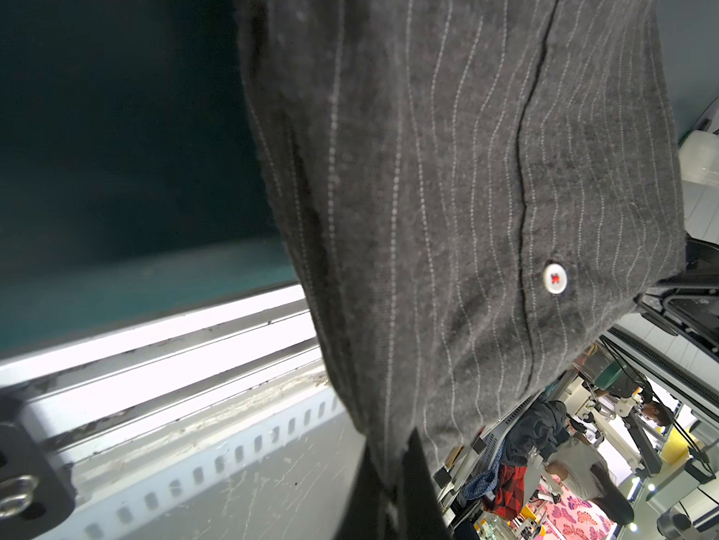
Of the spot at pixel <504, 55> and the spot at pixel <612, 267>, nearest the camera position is the spot at pixel <504, 55>.
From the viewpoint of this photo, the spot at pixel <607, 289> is 0.161 m away.
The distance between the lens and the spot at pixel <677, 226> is 0.176 m.
